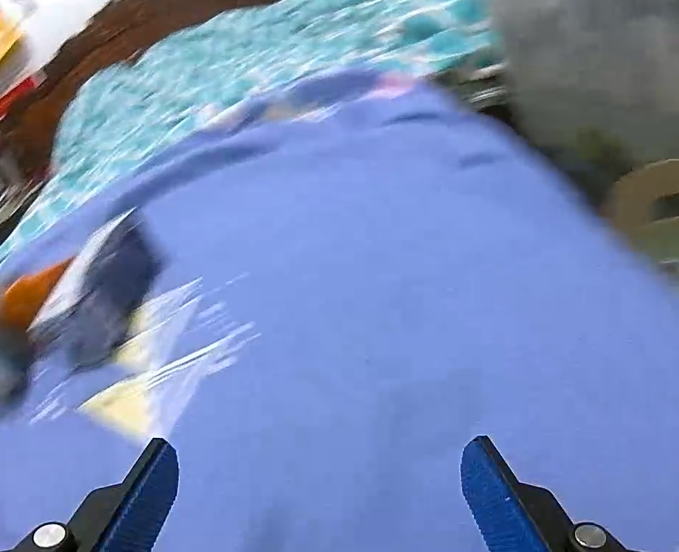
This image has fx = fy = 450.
Which is farther from the spot the photo was taken from, the point at (168, 226) or the point at (2, 68)?
Answer:
the point at (2, 68)
What distance separates the point at (562, 465) from the point at (168, 226) (millimetres)? No need to be exact.
Answer:
371 millimetres
What's the distance between the point at (353, 524) and the point at (2, 68) (millimetres)? No need to be exact.
Answer:
2555 millimetres
If you measured from the camera, would the point at (507, 146) or the point at (353, 524) be closer?
Answer:
the point at (353, 524)
Where along the depth axis is the point at (296, 242), counting from the camera (millimetres)? No need to be exact.
Answer:
280 millimetres
Looking at this photo, is the point at (301, 477) or the point at (562, 465) farther from where the picture was taken?
Answer:
the point at (301, 477)
